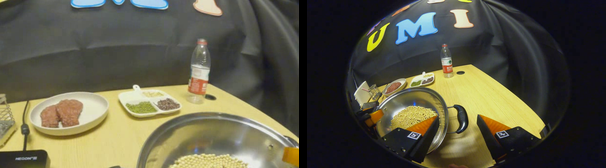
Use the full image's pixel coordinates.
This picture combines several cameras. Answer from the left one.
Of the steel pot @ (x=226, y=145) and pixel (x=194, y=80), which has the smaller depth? The steel pot @ (x=226, y=145).
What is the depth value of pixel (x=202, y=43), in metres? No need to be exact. 0.48 m.
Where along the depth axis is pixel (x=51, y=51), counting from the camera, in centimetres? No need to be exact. 46 cm.
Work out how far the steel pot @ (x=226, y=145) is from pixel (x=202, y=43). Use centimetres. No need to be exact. 36 cm.
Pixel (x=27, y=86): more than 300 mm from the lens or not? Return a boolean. True
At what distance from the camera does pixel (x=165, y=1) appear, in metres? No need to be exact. 0.58 m.
